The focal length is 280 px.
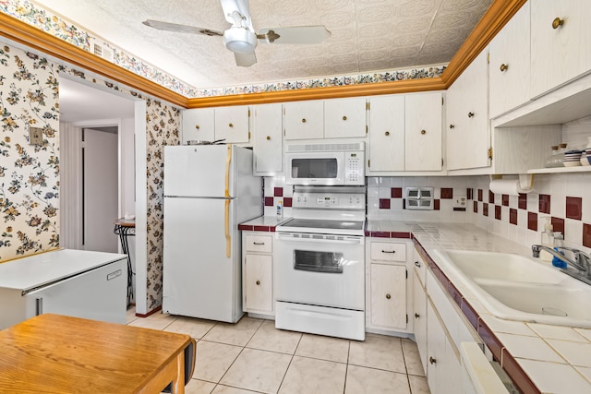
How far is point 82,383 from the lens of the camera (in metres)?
0.73

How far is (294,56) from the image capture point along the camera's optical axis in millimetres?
2555

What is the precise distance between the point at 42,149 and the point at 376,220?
2.78 metres

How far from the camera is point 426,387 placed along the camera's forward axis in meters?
1.79

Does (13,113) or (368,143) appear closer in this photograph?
(13,113)

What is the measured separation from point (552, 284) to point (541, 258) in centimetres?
33

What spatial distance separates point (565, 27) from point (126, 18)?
249 cm

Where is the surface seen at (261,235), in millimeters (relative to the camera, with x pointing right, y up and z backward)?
(-316, -364, -2594)

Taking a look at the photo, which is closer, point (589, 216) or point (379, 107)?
point (589, 216)

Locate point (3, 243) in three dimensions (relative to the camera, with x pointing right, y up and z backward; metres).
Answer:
(-1.76, -0.28, -1.66)

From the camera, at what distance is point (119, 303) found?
1816 mm

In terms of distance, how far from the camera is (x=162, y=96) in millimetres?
2711

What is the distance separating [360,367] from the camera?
199 cm

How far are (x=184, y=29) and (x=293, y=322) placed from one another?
2319mm

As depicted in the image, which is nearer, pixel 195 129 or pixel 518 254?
pixel 518 254

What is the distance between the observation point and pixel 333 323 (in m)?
2.33

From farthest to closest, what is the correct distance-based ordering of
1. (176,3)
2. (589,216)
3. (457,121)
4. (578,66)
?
(457,121), (176,3), (589,216), (578,66)

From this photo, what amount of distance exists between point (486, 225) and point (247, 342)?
2.26m

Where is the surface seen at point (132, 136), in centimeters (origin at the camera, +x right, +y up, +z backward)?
(-247, 92, -419)

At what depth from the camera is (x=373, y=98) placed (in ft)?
8.62

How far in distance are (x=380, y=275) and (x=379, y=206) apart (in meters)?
0.82

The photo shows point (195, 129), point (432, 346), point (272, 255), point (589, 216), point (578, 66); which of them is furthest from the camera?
point (195, 129)

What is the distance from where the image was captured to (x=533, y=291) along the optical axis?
113cm
